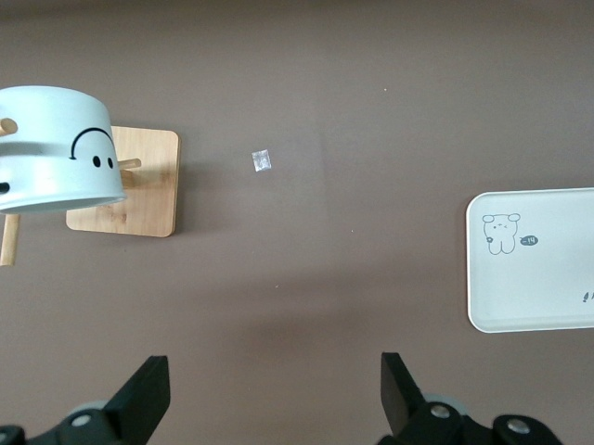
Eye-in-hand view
### If the gripper's fingertips can go 13 cm, is the wooden peg at (13, 220) close enough to reach in a straight line?
No.

### Moving right, would the white cup at (58, 162) be retreating from the gripper?
No.

